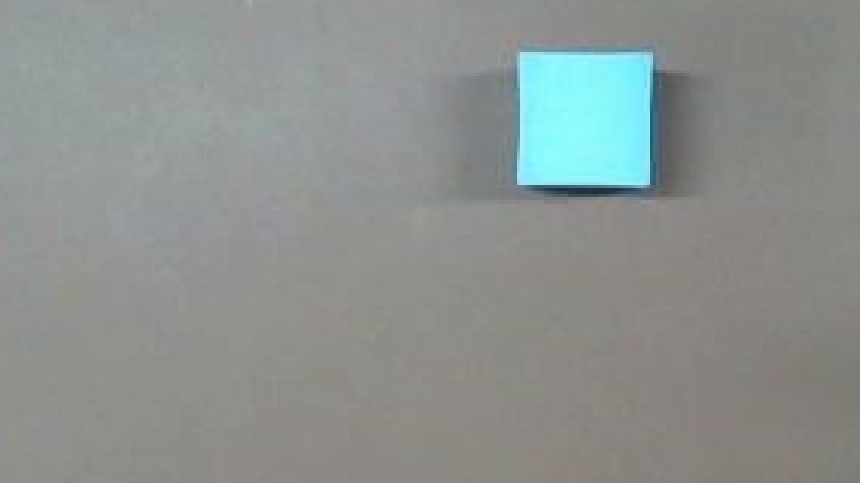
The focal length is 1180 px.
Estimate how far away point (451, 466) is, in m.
0.623
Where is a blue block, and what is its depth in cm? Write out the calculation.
Pixel: (578, 98)
Edges: (584, 53), (584, 186)
Size in pixels = 186 − 53 = 133 px
True size ≈ 5.9 cm
Depth = focal length × true size ÷ size in pixels = 1180 × 5.9 ÷ 133 = 52.3 cm
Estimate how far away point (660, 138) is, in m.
0.591
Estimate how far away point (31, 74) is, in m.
0.608
